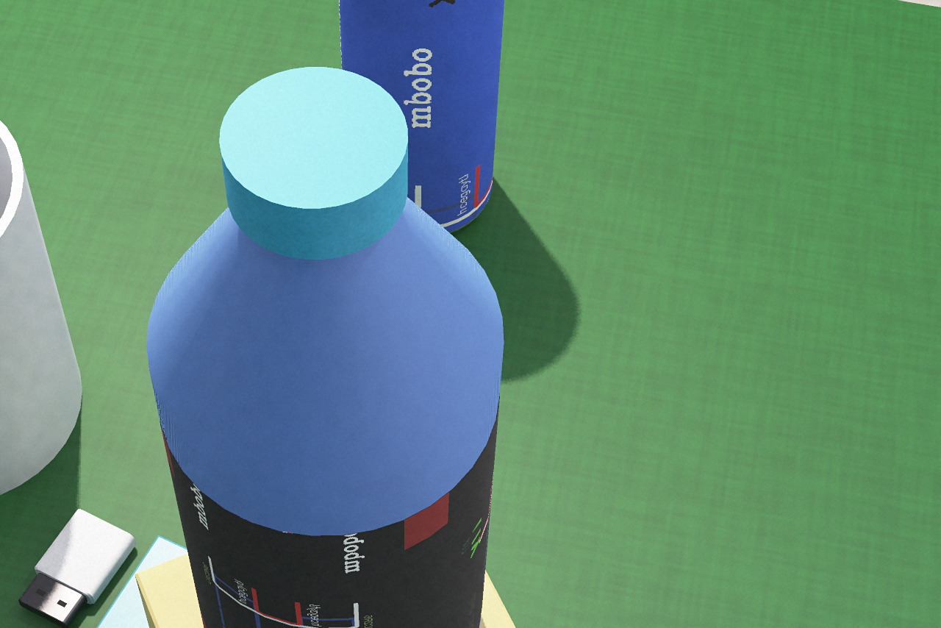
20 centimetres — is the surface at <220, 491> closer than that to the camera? No
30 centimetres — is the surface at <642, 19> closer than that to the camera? No
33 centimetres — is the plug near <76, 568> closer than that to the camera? No
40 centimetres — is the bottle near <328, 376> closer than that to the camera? Yes
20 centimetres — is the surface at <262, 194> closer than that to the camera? No
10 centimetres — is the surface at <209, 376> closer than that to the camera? No
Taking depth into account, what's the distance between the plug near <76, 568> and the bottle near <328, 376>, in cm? About 26.6 centimetres
